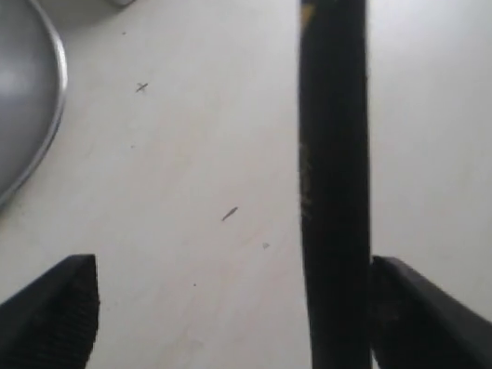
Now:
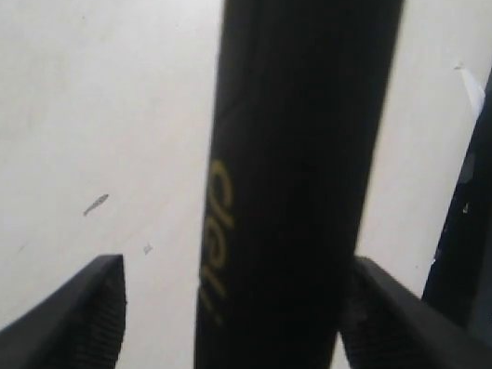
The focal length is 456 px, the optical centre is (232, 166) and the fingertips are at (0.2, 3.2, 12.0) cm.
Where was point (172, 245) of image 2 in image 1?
[283, 244]
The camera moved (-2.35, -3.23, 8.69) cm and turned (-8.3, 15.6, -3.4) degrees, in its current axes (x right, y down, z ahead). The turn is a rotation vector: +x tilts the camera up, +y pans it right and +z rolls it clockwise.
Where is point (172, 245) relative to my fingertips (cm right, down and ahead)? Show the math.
Same point in image 1: (283, 244)
Lens distortion: small
With the camera's turn undone = (283, 244) rotated by (8.3, -15.6, 3.4) degrees = (155, 176)
Disparity in y = 176 - 245 = -69 px
Pixels from centre = 176 - 166 = 10 px
Depth = (focal length × move down - pixels from centre × move ahead) / disparity = (456 × (-3.23) - 10 × 8.69) / (-69) = (-1472.88 - 86.9) / (-69) = -1559.78 / (-69) = 22.6 cm
Right of the camera = (x - centre x) × depth / focal length = (172 - 232) × 22.6 / 456 = -3.0 cm
Down from the camera = (y - centre y) × depth / focal length = (245 - 166) × 22.6 / 456 = 3.9 cm
From the fingertips = (right, down, depth) - fingertips = (-3.0, 3.9, 22.6) - (0.2, 3.2, 12.0) = (-3.2, 0.7, 10.6) cm
Between the fingers? no
